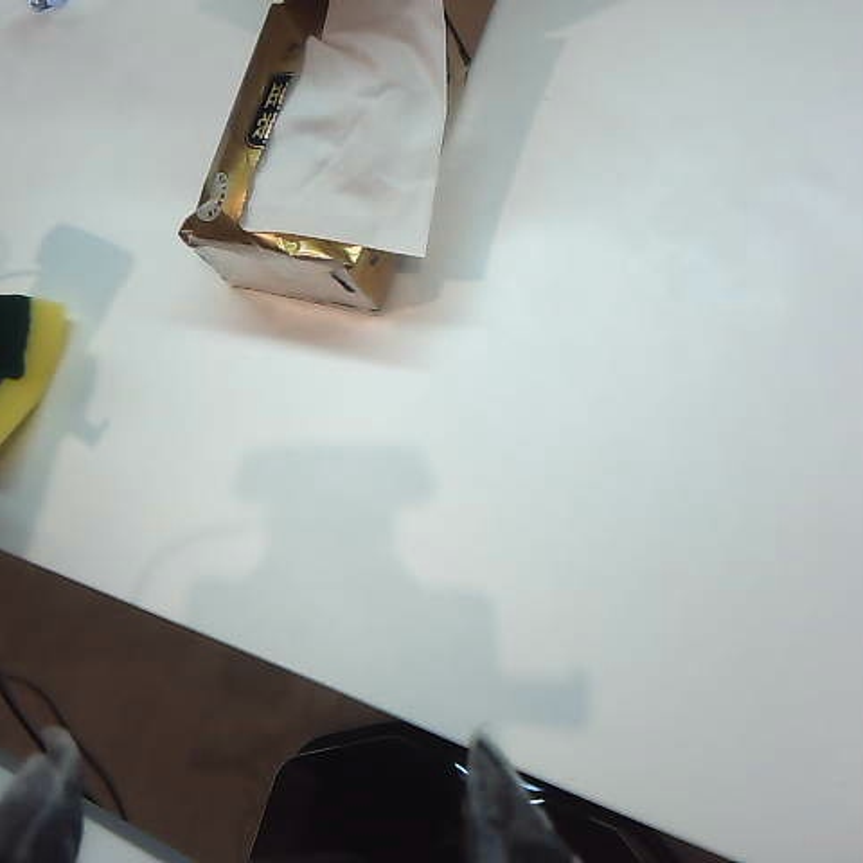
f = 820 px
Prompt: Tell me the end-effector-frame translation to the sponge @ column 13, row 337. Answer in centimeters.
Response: The gripper should go 20.1cm left, 12.7cm down and 37.8cm forward.

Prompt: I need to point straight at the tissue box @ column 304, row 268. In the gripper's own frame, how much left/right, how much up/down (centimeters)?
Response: It's 2.0cm left and 5.4cm down.

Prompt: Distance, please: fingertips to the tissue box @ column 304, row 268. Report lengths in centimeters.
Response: About 30.7cm.

